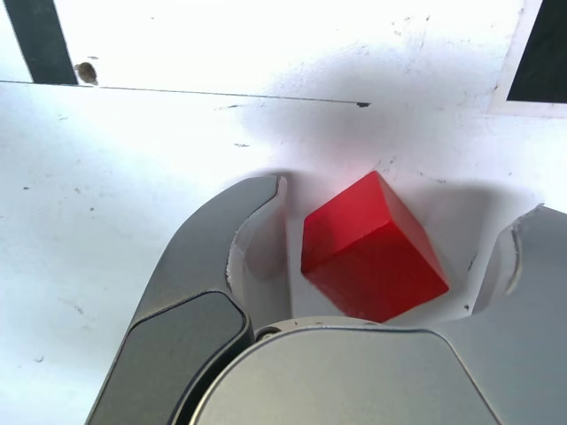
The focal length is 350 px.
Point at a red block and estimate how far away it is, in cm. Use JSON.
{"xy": [368, 257], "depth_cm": 11.9}
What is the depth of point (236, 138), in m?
0.15
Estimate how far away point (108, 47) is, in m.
0.13
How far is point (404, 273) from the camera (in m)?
0.12
